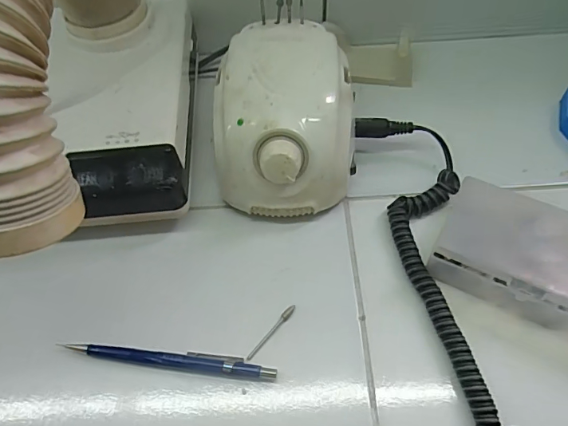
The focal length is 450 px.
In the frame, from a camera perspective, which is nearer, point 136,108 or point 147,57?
point 136,108

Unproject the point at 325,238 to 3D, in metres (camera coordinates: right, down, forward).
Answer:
(0.031, 0.018, 0.332)

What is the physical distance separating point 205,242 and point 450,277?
0.566ft

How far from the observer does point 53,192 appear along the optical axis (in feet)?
0.69

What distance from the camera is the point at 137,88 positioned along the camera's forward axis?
336mm

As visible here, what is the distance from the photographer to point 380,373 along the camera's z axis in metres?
0.28

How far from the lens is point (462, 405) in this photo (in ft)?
0.85

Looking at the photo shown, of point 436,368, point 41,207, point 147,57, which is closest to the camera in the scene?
point 41,207

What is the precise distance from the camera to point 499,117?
0.54 m

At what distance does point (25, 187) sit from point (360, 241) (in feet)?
0.71

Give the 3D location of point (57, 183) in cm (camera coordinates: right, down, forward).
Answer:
(-10.6, -1.4, 21.0)

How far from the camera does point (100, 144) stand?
30.0 centimetres

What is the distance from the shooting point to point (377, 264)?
1.047 feet

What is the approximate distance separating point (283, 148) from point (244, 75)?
0.211ft

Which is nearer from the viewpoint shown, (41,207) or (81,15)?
(41,207)

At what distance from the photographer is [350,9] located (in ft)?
2.65

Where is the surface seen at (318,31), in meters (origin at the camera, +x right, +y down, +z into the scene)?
(0.027, -0.139, 0.345)

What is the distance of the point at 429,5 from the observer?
76.1cm

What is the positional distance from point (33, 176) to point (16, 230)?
0.081 ft

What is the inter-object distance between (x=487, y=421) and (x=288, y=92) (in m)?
0.23

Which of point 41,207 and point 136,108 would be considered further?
point 136,108

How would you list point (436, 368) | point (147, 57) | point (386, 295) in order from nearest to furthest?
point (436, 368), point (386, 295), point (147, 57)
